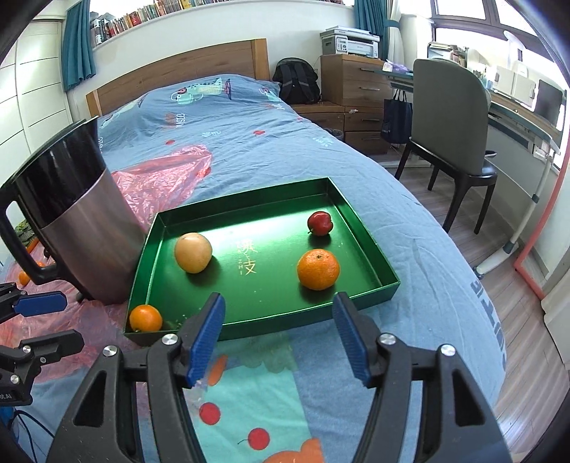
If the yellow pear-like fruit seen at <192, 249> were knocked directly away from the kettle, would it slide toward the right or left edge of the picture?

Right

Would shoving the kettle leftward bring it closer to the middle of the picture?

No

